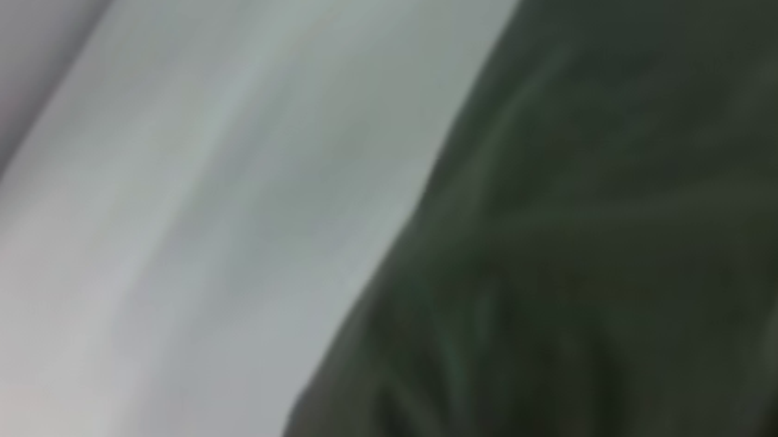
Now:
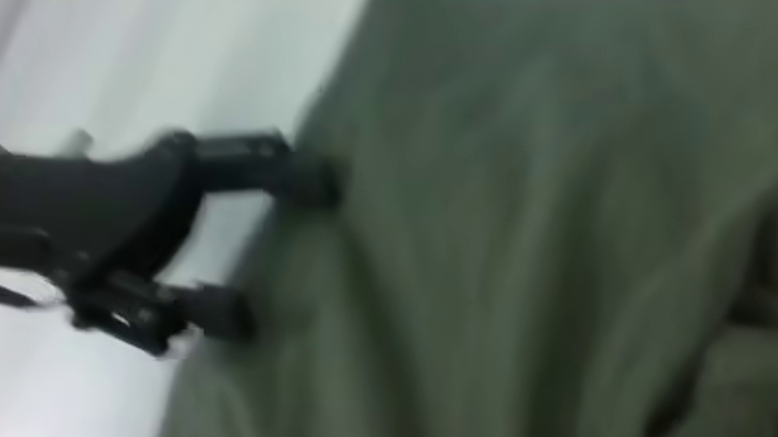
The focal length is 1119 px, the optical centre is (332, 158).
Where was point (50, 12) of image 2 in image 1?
out of view
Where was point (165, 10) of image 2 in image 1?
out of view
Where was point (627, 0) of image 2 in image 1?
out of view
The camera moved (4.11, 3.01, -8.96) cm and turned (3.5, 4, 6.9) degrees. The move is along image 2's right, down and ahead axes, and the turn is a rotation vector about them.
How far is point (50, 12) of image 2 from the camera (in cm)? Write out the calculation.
In image 1: out of view, so can't triangulate
Estimated depth: about 90.5 cm
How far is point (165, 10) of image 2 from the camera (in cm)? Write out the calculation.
In image 1: out of view, so can't triangulate
Estimated depth: about 72.0 cm
